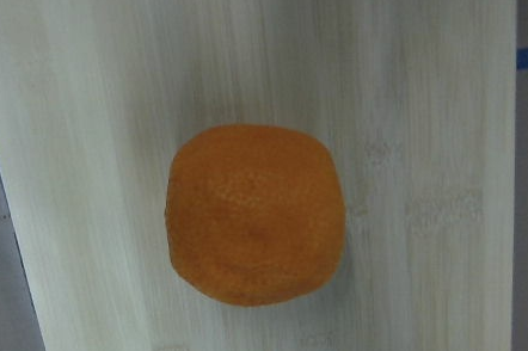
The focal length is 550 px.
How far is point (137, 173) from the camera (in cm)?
25.2
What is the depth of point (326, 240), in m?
0.198
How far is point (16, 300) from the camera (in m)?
0.279
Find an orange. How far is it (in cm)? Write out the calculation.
Pixel: (253, 207)
Edge pixels: (255, 125), (255, 305)
Apparent span = 305 − 125 = 180 px
Real span ≈ 6.9 cm
Depth = focal length × real span / apparent span = 550 × 6.9 / 180 = 21.1 cm
